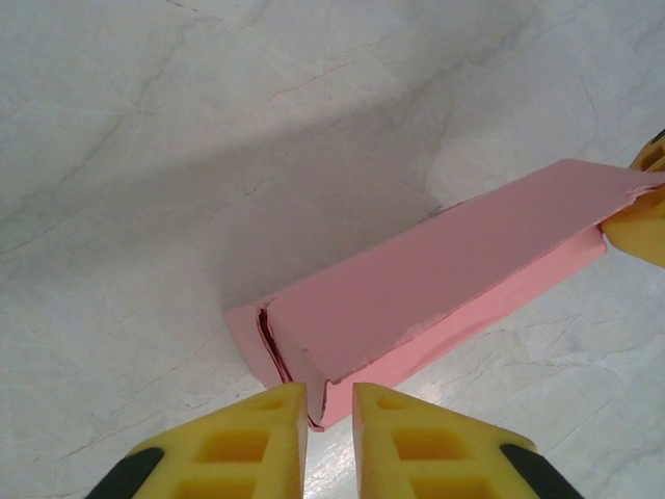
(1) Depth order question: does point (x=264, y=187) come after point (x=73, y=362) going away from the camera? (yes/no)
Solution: yes
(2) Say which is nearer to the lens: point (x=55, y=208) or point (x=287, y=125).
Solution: That would be point (x=55, y=208).
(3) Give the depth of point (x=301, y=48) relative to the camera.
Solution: Depth: 25.3 cm.
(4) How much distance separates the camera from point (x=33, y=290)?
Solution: Approximately 18.9 cm.
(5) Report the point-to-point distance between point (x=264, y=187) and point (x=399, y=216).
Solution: Straight line: 8.8 cm.
